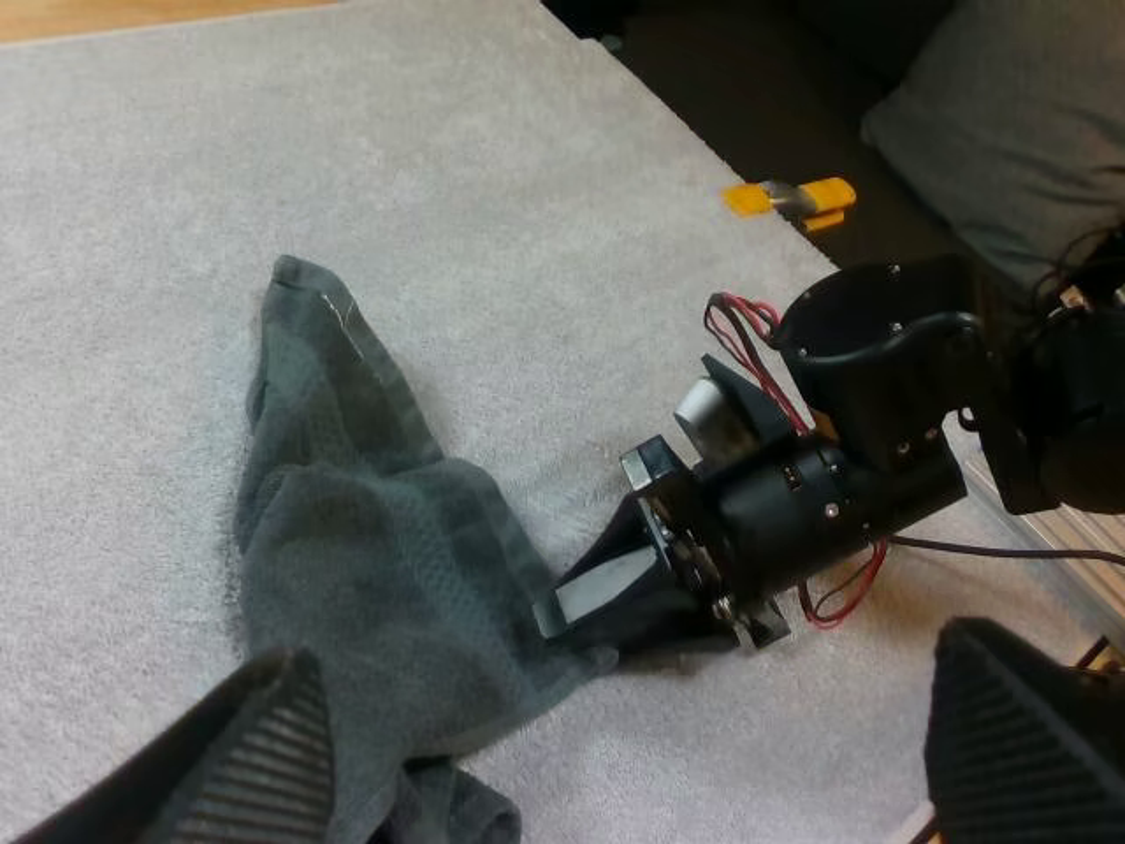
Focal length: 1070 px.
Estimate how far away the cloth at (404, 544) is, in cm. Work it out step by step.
Actual size ≈ 13.6 cm
Endpoints: (251, 651), (494, 483)
Size in the image = √((494 - 251)² + (651 - 483)²) = 295 px
Distance = focal length · actual size / size in the image = 1070 · 13.6 / 295 = 49.3 cm
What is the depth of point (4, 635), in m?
0.416
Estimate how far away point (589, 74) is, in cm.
82.3
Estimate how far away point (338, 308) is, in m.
0.545
